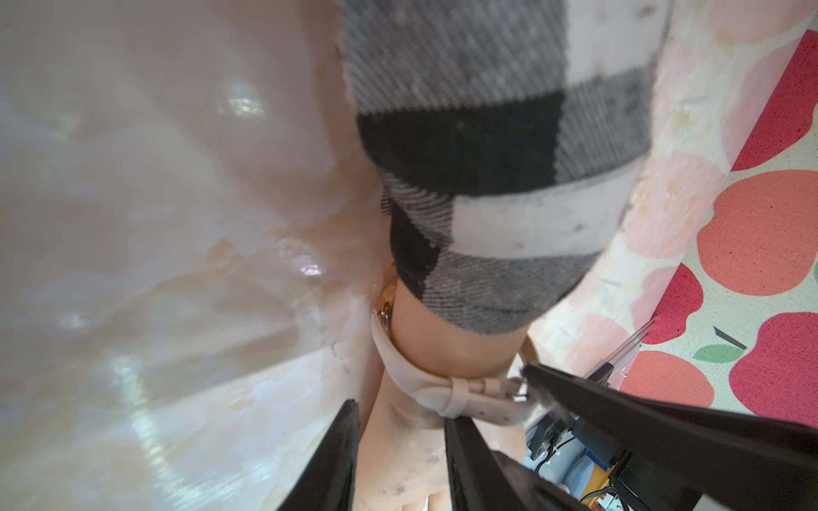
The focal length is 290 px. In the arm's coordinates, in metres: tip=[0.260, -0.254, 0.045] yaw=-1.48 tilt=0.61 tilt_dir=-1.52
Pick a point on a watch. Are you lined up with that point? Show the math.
Watch: pixel (421, 382)
Spot straight below the gripper: (361, 350)
Error right in the image: about 0.002 m
Error up in the image: about 0.018 m, after correcting for the viewing angle (in raw pixels, the point is below the landing spot)
Image right, in the arm's axes = (cos(yaw), sin(yaw)) = (cos(-1.48), sin(-1.48)) = (0.091, -0.996)
Image up, in the arm's axes = (-sin(yaw), cos(yaw)) = (0.996, 0.091)
Move = error right * image right + error up * image up = 0.002 * (0.091, -0.996) + 0.018 * (0.996, 0.091) = (0.018, 0.000) m
Goal = tip + move = (0.260, -0.254) + (0.018, 0.000) = (0.278, -0.254) m
Distance to move = sqrt(0.018^2 + 0.000^2) = 0.018 m
Lined up (within 0.02 m)? 0.018 < 0.02, so yes
